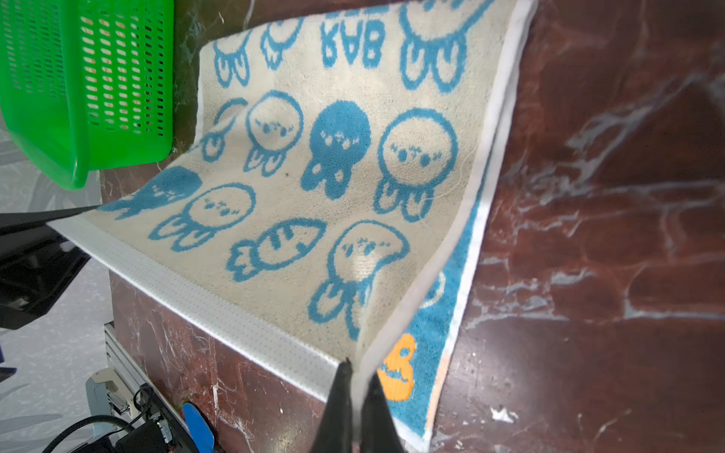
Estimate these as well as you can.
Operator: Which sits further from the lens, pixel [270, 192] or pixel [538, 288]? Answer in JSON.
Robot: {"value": "pixel [270, 192]"}
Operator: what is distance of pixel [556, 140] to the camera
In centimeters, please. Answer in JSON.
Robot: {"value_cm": 12.9}
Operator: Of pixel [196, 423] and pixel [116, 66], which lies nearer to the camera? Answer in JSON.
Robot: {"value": "pixel [116, 66]"}
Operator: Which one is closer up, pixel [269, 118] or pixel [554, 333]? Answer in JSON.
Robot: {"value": "pixel [554, 333]"}
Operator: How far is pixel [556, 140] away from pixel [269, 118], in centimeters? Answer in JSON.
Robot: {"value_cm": 19.4}
